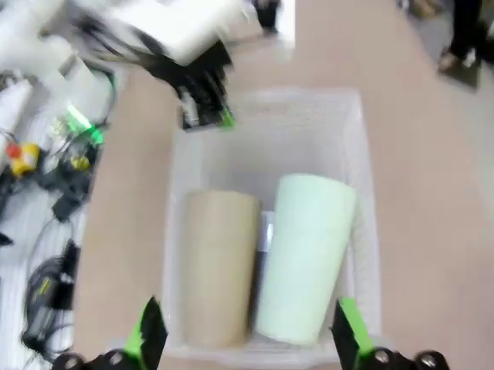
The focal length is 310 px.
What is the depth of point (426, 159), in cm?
37.7
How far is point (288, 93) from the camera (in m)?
0.33
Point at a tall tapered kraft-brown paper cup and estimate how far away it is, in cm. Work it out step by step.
Pixel: (221, 221)
Edge pixels: (208, 346), (224, 191)
Span in pixels = sqrt((224 - 208)**2 + (346 - 191)**2) = 156 px
True span ~ 15.0 cm
Distance = focal length * true span / span in pixels = 310 * 15.0 / 156 = 29.8 cm
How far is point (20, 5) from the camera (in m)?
0.41
